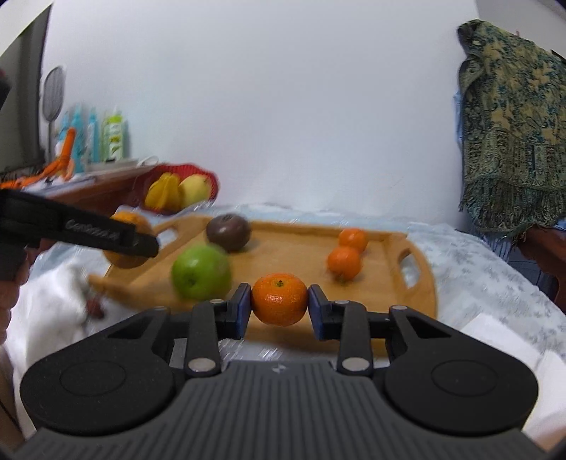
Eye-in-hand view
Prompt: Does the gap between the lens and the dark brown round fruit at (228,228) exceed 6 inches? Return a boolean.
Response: true

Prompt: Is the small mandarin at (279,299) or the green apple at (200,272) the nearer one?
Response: the small mandarin

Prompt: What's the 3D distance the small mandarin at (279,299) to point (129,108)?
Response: about 39.2 inches

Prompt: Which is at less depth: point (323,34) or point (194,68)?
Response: point (323,34)

